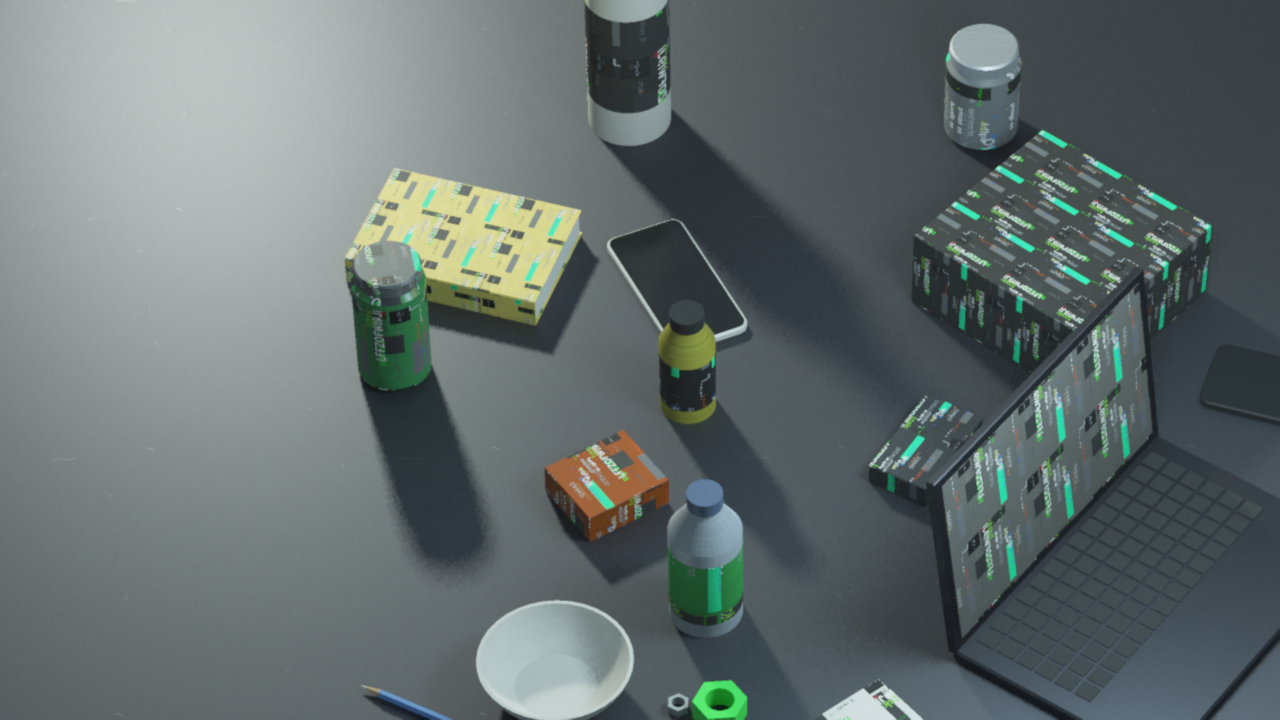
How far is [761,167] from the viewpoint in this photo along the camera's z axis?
13.973ft

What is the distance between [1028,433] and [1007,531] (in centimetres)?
8.6

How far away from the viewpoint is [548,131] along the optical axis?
4.30 metres

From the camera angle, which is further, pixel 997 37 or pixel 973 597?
pixel 997 37

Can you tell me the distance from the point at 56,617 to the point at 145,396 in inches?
10.23

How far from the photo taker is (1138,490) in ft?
12.97

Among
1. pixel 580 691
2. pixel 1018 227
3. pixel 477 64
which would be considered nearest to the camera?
pixel 580 691

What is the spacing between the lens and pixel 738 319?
411.2 centimetres

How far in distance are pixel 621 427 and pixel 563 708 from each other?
0.32 m

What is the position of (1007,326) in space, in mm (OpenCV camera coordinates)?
(318, -29, 4055)

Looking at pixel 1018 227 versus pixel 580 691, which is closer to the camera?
pixel 580 691

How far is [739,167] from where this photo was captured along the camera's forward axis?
4260mm

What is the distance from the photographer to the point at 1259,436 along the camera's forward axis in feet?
13.17

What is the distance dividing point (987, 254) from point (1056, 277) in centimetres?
6.5

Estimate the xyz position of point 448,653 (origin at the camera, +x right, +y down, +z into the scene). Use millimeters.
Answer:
(-157, 241, 3858)

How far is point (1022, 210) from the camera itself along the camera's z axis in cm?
409.5

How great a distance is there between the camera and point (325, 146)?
428.9 centimetres
